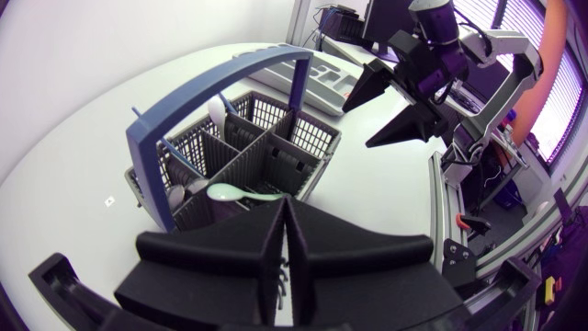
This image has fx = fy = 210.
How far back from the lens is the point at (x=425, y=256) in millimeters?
36 mm
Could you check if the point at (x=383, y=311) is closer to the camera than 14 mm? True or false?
False
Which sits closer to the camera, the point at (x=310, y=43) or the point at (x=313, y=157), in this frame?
The point at (x=313, y=157)
